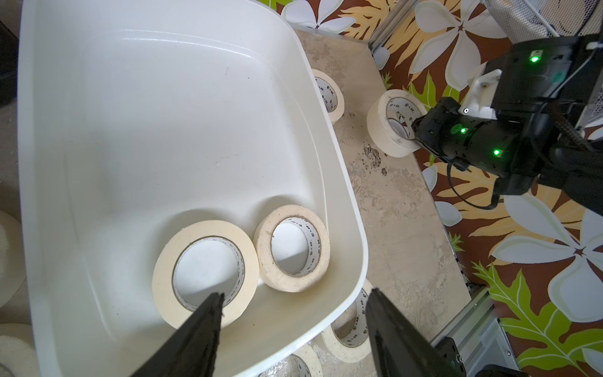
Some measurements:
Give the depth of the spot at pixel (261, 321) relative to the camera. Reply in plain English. The depth of the spot at pixel (261, 321) is 271 mm.
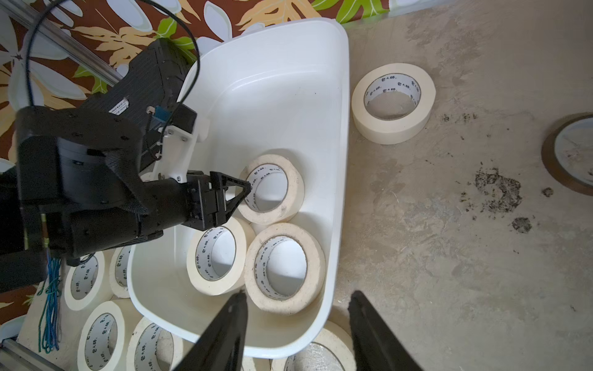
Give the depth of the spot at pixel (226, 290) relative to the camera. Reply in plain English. The depth of the spot at pixel (226, 290) is 311 mm.
